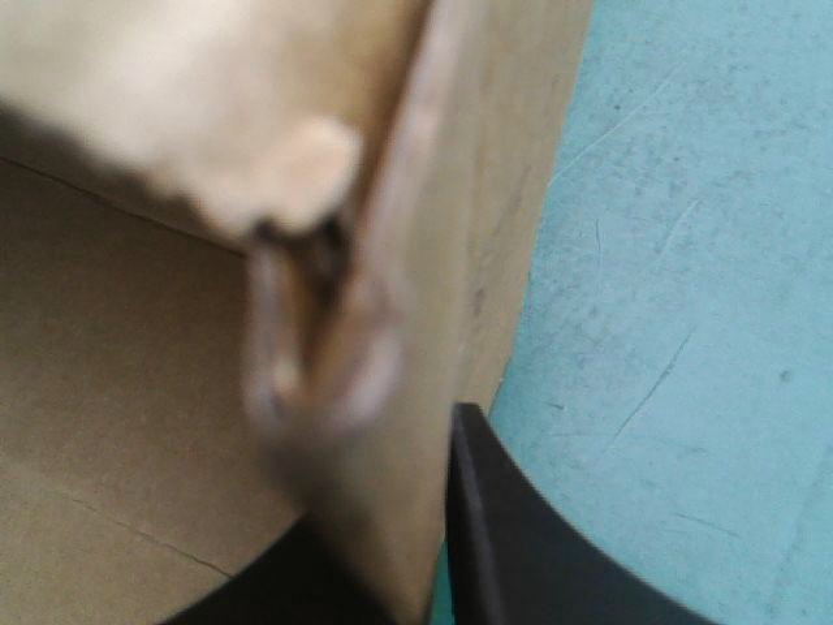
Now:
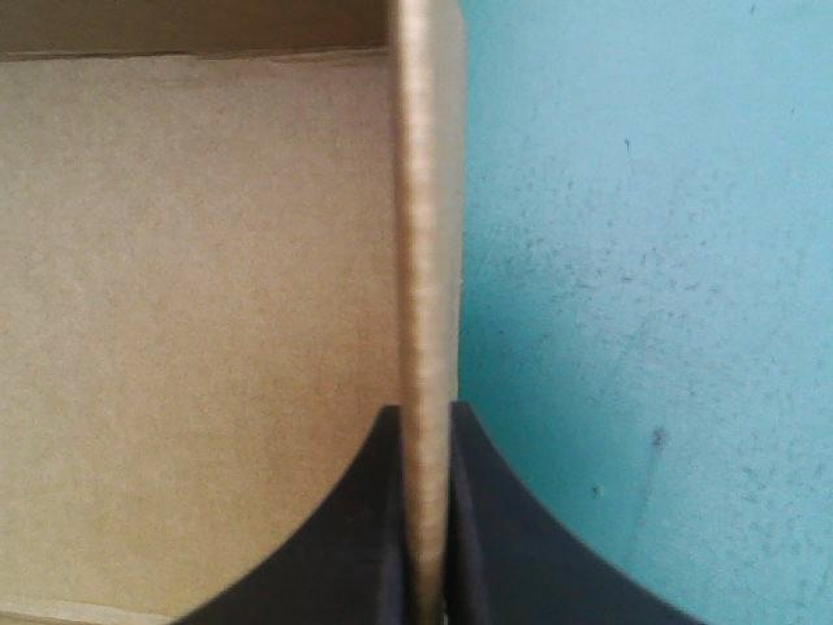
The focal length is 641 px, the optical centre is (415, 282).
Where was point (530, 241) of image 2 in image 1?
[735, 63]
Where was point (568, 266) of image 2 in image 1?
[782, 100]
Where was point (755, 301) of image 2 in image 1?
out of view
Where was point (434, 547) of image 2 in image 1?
moved
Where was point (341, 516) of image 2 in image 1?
on the gripper
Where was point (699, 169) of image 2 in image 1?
out of view
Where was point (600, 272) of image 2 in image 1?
[825, 115]
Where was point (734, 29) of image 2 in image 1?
out of view
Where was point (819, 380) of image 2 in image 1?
out of view
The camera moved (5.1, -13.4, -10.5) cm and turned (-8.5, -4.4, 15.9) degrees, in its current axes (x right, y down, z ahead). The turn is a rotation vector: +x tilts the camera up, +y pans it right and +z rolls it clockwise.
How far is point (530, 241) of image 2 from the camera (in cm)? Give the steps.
Same point in image 1: (735, 63)
Lens distortion: small
Without the rotation = (735, 63) rotated by (8.5, 4.4, -15.9) degrees = (730, -160)
Shift in y = -160 - 241 = -401 px
Pixels from centre = -160 - 282 = -442 px
Depth = (focal length * move down - pixels from centre * move ahead) / shift = (641 * (-13.4) - (-442) * (-10.5)) / (-401) = (-8589.4 - 4641) / (-401) = -13230.4 / (-401) = 33.0 cm
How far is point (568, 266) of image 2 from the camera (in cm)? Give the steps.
Same point in image 1: (782, 100)
Lens distortion: small
Without the rotation = (782, 100) rotated by (8.5, 4.4, -15.9) degrees = (792, -134)
Shift in y = -134 - 266 = -400 px
Pixels from centre = -134 - 282 = -416 px
Depth = (focal length * move down - pixels from centre * move ahead) / shift = (641 * (-13.4) - (-416) * (-10.5)) / (-400) = (-8589.4 - 4368) / (-400) = -12957.4 / (-400) = 32.4 cm
